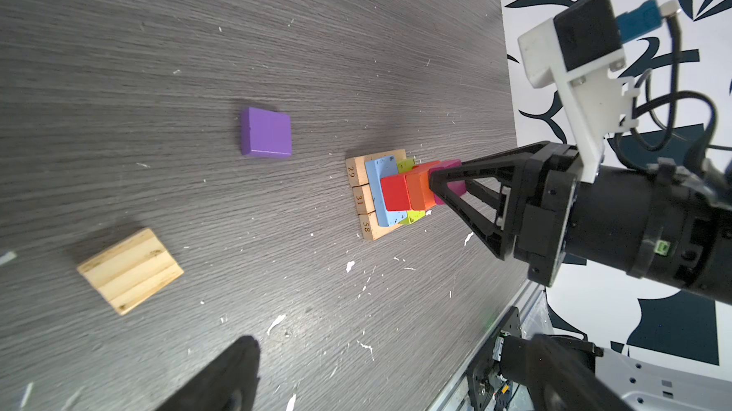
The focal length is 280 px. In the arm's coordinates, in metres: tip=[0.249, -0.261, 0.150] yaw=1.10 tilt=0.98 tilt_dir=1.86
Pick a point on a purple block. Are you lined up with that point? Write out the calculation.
Purple block: at (265, 126)
Spot straight below the gripper: (235, 297)
Gap right in the picture ≈ 0.005 m
Gap up in the picture ≈ 0.109 m
Picture right, in the arm's axes = (cos(yaw), sin(yaw)) = (cos(1.10), sin(1.10)) = (0.454, 0.891)
Picture up, in the arm's axes = (-sin(yaw), cos(yaw)) = (-0.891, 0.454)
Move = gap right × picture right + gap up × picture up = 0.005 × (0.454, 0.891) + 0.109 × (-0.891, 0.454) = (-0.095, 0.054) m
Goal = tip + move = (0.249, -0.261) + (-0.095, 0.054) = (0.154, -0.207) m
Distance to move = √((-0.095)² + 0.054²) = 0.109 m
Lined up (within 0.02 m)? 0.109 ≥ 0.02, so no
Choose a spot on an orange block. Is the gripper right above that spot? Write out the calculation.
Orange block: at (417, 178)
Spot straight below the gripper: (235, 297)
Gap right in the picture ≈ 0.105 m
Gap up in the picture ≈ 0.082 m
Picture right, in the arm's axes = (cos(yaw), sin(yaw)) = (cos(1.10), sin(1.10)) = (0.454, 0.891)
Picture up, in the arm's axes = (-sin(yaw), cos(yaw)) = (-0.891, 0.454)
Move = gap right × picture right + gap up × picture up = 0.105 × (0.454, 0.891) + 0.082 × (-0.891, 0.454) = (-0.025, 0.131) m
Goal = tip + move = (0.249, -0.261) + (-0.025, 0.131) = (0.224, -0.130) m
Distance to move = √((-0.025)² + 0.131²) = 0.133 m
Lined up (within 0.02 m)? 0.133 ≥ 0.02, so no
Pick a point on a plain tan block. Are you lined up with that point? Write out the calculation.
Plain tan block: at (135, 267)
Spot straight below the gripper: (235, 297)
Gap right in the picture ≈ -0.053 m
Gap up in the picture ≈ 0.023 m
Picture right, in the arm's axes = (cos(yaw), sin(yaw)) = (cos(1.10), sin(1.10)) = (0.454, 0.891)
Picture up, in the arm's axes = (-sin(yaw), cos(yaw)) = (-0.891, 0.454)
Move = gap right × picture right + gap up × picture up = -0.053 × (0.454, 0.891) + 0.023 × (-0.891, 0.454) = (-0.045, -0.037) m
Goal = tip + move = (0.249, -0.261) + (-0.045, -0.037) = (0.204, -0.298) m
Distance to move = √((-0.045)² + (-0.037)²) = 0.058 m
Lined up (within 0.02 m)? 0.058 ≥ 0.02, so no
